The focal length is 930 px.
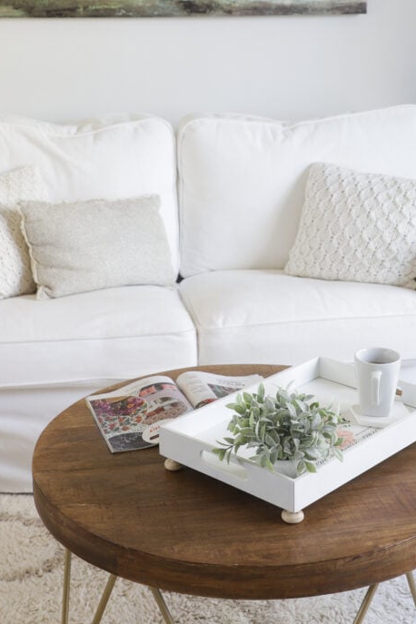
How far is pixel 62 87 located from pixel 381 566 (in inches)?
85.6

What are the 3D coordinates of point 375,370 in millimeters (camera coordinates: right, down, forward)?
(301, 104, 1678)

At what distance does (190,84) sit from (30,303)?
1091mm

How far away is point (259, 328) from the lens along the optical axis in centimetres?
244

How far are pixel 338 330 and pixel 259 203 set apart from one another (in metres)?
0.59

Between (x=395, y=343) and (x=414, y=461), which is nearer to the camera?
(x=414, y=461)

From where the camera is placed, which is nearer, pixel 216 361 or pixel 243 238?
pixel 216 361

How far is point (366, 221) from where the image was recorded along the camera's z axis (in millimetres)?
2675

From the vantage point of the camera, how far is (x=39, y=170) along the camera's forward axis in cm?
276

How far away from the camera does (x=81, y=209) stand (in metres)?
2.63

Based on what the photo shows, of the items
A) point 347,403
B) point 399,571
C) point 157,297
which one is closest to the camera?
point 399,571

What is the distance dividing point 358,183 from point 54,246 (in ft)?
2.96

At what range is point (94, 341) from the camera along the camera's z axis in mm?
2375

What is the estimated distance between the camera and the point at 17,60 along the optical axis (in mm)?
3062

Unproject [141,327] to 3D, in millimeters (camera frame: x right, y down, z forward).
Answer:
(-171, 39, 2403)

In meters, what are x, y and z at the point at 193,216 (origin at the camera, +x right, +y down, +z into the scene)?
(-0.04, -0.30, 2.89)

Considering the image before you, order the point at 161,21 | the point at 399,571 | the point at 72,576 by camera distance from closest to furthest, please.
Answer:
the point at 399,571 → the point at 72,576 → the point at 161,21

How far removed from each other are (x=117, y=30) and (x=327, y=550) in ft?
7.09

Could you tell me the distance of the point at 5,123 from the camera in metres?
2.81

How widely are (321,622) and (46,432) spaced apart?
72 cm

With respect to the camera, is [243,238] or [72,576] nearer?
[72,576]

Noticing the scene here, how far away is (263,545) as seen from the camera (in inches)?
55.5

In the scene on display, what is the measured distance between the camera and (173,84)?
316cm
